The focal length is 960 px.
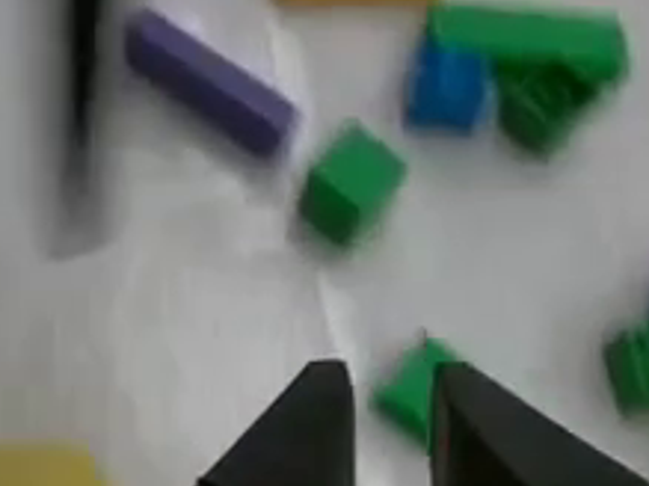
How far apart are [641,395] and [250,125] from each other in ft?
0.582

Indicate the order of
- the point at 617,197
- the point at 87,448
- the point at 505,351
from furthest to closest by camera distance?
the point at 617,197 → the point at 505,351 → the point at 87,448

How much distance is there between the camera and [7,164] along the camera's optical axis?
1.205ft

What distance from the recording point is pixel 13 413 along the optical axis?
0.321 meters

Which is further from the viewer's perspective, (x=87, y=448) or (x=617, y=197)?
(x=617, y=197)

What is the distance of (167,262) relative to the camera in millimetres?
360

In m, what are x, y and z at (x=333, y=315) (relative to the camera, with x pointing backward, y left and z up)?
(-0.362, -0.003, -0.027)

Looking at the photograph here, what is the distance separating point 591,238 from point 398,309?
9.2cm

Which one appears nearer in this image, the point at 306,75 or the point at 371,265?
the point at 371,265

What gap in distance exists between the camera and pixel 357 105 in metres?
0.412

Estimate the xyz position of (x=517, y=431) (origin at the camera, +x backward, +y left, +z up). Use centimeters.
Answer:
(-8.7, -1.7, -1.7)

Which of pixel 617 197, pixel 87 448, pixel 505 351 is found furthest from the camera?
pixel 617 197

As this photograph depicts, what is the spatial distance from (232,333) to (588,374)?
0.447 ft

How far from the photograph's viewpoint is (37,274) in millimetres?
348

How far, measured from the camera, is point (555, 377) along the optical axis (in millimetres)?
367

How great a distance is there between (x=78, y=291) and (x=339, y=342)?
0.097 metres

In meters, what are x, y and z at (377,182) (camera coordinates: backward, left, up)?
(-0.360, -0.019, 0.022)

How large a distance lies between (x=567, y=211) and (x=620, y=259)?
0.029 metres

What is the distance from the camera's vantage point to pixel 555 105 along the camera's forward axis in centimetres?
40.6

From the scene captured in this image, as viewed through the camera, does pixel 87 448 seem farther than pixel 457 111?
No

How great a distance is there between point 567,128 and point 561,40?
0.049 m

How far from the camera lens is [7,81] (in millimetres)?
386

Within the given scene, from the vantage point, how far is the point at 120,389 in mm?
332
